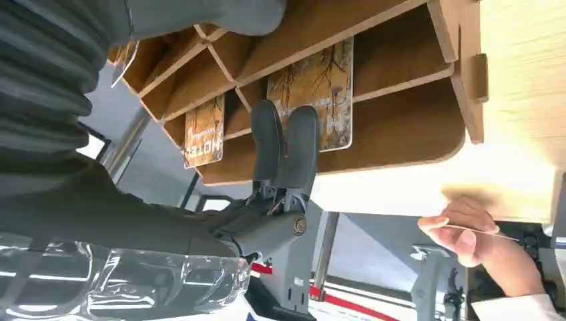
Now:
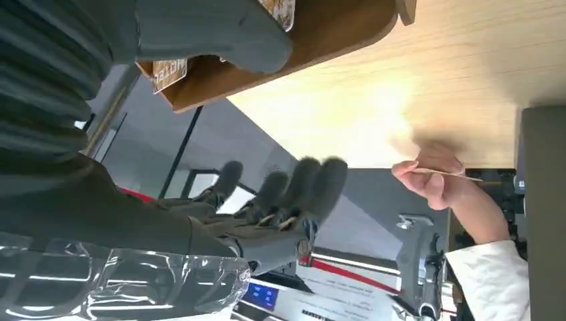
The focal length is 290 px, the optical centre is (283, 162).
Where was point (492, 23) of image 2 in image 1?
[535, 95]
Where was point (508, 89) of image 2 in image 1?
[548, 153]
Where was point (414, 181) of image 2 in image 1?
[442, 235]
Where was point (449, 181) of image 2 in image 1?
[481, 237]
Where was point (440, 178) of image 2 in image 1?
[472, 236]
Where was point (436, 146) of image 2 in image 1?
[466, 201]
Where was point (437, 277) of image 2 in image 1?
[457, 316]
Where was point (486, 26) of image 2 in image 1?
[527, 97]
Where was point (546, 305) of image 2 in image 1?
out of view
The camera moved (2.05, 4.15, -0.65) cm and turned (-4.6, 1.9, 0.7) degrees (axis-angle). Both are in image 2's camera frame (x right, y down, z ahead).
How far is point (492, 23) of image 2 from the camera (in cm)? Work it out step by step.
Match in image 1: (535, 95)
Lens distortion: small
Corrected for the turn = (535, 95) rotated by (4.6, -1.9, -0.7) degrees = (523, 69)
Disparity in y = 69 − 23 = 46 px
Pixels from centre = 69 − 162 = -93 px
Depth = (focal length × move down − pixels from centre × move ahead) ÷ disparity = (290 × 4.15 − (-93) × (-0.65)) ÷ 46 = (1203.5 − 60.45) ÷ 46 = 1143.05 ÷ 46 = 24.8 cm
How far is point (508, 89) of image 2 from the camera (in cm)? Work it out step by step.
Match in image 1: (548, 153)
Lens distortion: small
Corrected for the turn = (548, 153) rotated by (4.6, -1.9, -0.7) degrees = (532, 127)
Disparity in y = 127 − 89 = 38 px
Pixels from centre = 127 − 162 = -35 px
Depth = (focal length × move down − pixels from centre × move ahead) ÷ disparity = (290 × 4.15 − (-35) × (-0.65)) ÷ 38 = (1203.5 − 22.75) ÷ 38 = 1180.75 ÷ 38 = 31.1 cm
